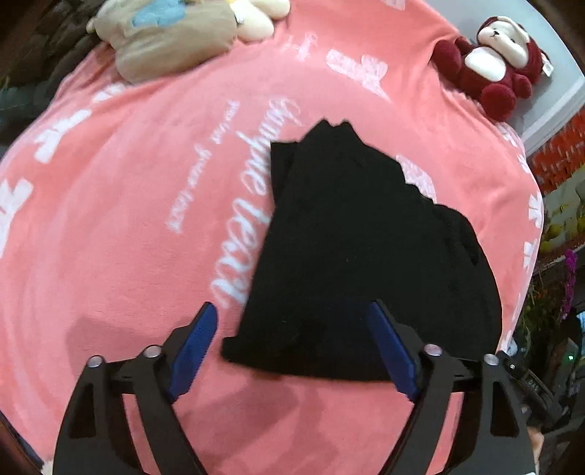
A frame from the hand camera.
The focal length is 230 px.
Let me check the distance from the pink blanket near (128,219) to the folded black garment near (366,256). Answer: Around 19.7 centimetres.
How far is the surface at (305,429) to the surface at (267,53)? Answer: Around 66.8 centimetres.
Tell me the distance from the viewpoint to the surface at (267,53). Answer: Around 40.3 centimetres.
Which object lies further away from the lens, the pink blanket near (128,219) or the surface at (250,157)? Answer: The surface at (250,157).
